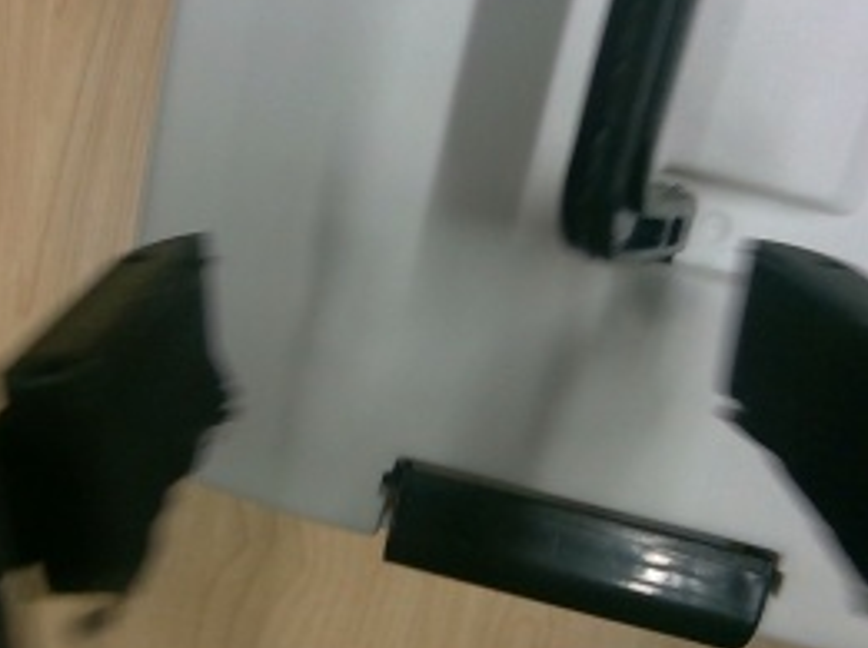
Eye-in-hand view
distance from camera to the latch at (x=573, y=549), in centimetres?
12.6cm
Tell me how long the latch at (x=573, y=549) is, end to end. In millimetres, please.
69mm
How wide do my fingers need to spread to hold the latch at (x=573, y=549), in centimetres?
1.9cm
